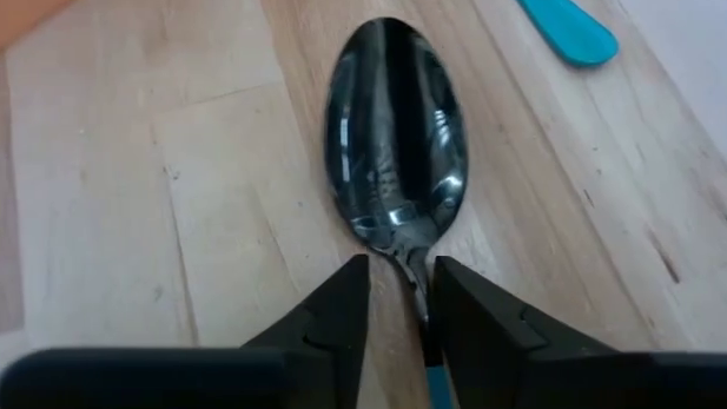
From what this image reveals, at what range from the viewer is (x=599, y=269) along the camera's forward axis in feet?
0.314

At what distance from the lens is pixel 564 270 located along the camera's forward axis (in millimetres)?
95

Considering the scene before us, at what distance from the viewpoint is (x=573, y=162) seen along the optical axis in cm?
10.3

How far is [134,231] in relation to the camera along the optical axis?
0.089m

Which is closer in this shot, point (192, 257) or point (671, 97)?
point (192, 257)

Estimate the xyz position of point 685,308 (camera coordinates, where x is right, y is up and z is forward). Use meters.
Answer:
(0.081, -0.026, 0.095)

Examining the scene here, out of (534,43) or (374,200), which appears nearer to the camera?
(374,200)

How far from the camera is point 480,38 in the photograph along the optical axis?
11.2 cm

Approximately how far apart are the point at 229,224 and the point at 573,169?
0.296 feet

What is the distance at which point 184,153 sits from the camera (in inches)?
3.72

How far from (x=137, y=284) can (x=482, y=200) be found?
0.083 m

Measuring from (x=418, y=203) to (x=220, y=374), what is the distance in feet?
0.194

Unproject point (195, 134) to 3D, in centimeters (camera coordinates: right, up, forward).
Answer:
(-4.2, 1.7, 9.6)

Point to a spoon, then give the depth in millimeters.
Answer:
(395, 132), 89 millimeters

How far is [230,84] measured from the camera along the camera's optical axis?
0.100 metres

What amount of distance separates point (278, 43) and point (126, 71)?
42 millimetres

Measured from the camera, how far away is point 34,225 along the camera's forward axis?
0.305 feet

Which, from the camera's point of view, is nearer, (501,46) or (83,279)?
(83,279)
